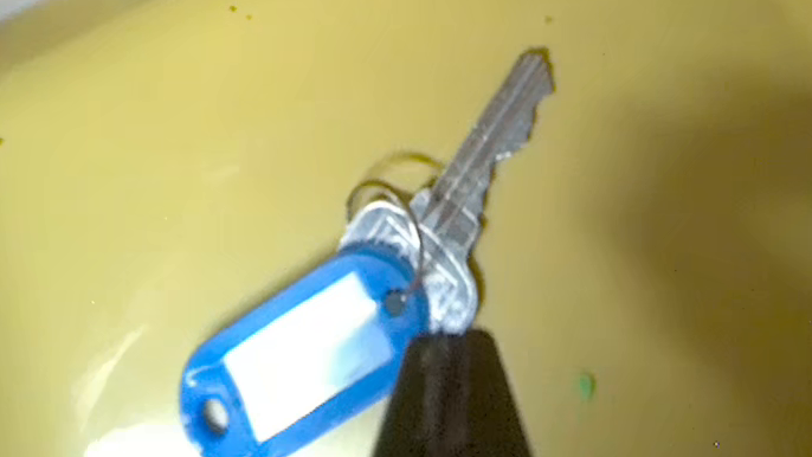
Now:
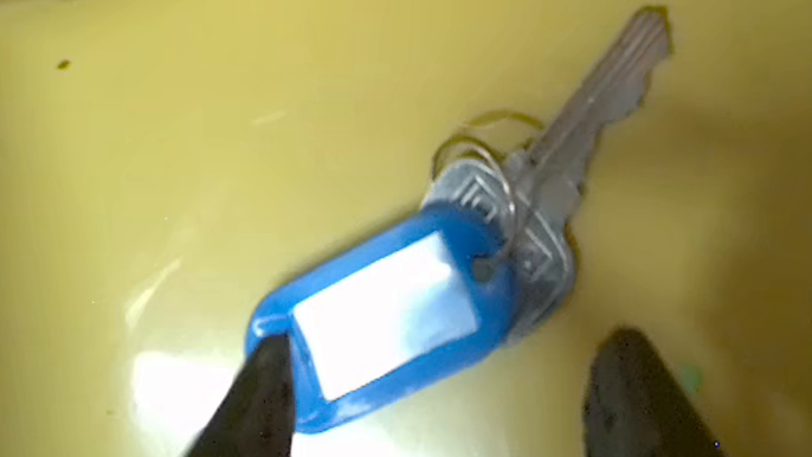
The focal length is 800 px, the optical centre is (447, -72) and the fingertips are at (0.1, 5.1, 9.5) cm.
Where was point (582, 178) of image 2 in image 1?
[481, 209]
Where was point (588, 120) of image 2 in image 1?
[483, 156]
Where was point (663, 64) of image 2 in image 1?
[547, 100]
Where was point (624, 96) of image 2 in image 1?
[514, 132]
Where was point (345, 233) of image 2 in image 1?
[269, 281]
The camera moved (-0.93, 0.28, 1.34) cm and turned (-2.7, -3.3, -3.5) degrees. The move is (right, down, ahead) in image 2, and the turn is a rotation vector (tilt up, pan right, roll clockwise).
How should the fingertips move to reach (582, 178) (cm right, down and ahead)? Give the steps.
In image 1: (481, 209)
Lens distortion: small
Without the rotation = (481, 209) rotated by (2.7, 3.3, 3.5) degrees = (511, 171)
Parallax in x = 511 - 582 = -71 px
Pixels from centre = 511 - 447 = 64 px
Depth = (focal length * move right - pixels from centre * move ahead) / parallax = (800 * (-0.93) - 64 * 1.34) / (-71) = (-744 - 85.76) / (-71) = -829.76 / (-71) = 11.7 cm
Right of the camera: about 2.0 cm
Down from the camera: about 3.4 cm
From the fingertips = (right, down, depth) - fingertips = (2.0, 3.4, 11.7) - (0.1, 5.1, 9.5) = (1.9, -1.7, 2.2) cm
Would closing now pinch that exact spot? no
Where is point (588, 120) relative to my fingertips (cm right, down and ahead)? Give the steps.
In image 1: (483, 156)
Lens distortion: small
Without the rotation = (483, 156) rotated by (2.7, 3.3, 3.5) degrees = (516, 120)
Parallax in x = 516 - 588 = -72 px
Pixels from centre = 516 - 447 = 69 px
Depth = (focal length * move right - pixels from centre * move ahead) / parallax = (800 * (-0.93) - 69 * 1.34) / (-72) = (-744 - 92.46) / (-72) = -836.46 / (-72) = 11.6 cm
Right of the camera: about 2.0 cm
Down from the camera: about 2.6 cm
From the fingertips = (right, down, depth) - fingertips = (2.0, 2.6, 11.6) - (0.1, 5.1, 9.5) = (1.9, -2.5, 2.1) cm
Would closing now pinch that exact spot? no
